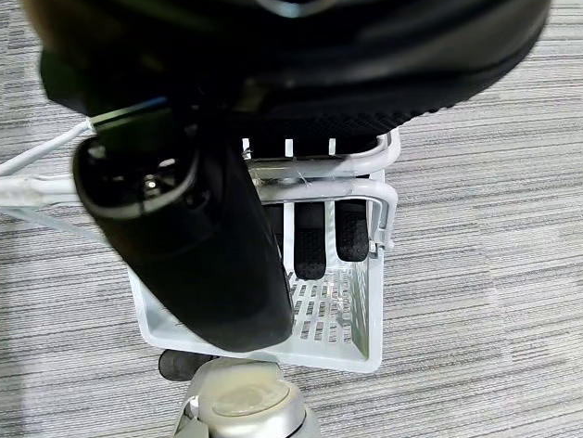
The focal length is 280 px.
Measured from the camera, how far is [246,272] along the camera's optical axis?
0.221 ft

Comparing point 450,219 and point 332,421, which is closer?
point 332,421

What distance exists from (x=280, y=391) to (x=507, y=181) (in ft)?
2.250

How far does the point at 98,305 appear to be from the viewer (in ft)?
1.764

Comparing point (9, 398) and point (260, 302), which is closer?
point (260, 302)

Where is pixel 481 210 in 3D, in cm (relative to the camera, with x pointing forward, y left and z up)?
(63.1, -42.4, 2.0)

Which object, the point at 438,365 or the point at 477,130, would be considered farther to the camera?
the point at 477,130

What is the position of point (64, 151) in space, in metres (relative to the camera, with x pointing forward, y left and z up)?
(0.585, 0.470, 0.139)

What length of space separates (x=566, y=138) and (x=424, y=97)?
3.036 ft

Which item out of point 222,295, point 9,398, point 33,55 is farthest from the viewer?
point 33,55

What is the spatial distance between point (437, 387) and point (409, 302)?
0.168 m

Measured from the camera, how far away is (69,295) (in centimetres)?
53.7

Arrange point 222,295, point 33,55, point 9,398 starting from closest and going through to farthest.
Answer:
point 222,295 < point 9,398 < point 33,55

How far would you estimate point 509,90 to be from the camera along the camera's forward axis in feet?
2.326

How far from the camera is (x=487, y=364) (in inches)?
22.06

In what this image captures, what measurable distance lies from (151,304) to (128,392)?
1.120 ft

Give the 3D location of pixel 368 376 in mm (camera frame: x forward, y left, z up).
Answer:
(541, -150, -306)

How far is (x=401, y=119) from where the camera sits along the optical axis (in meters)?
0.064

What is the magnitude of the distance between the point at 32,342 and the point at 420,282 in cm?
76.1

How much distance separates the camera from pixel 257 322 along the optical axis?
0.259 feet

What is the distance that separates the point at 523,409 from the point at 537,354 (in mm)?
113

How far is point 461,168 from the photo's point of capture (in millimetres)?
651

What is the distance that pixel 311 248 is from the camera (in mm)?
120
